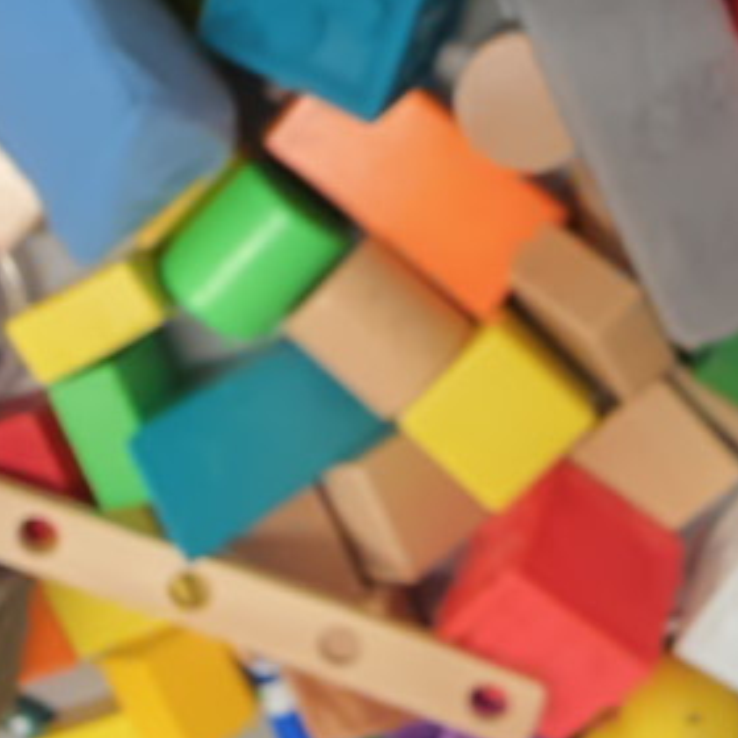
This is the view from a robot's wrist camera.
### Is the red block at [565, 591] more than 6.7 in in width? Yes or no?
No

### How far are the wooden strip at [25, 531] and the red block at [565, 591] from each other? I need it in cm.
~17.3 cm

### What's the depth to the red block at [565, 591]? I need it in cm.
~40.6 cm

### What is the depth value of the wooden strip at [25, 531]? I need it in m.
~0.426 m

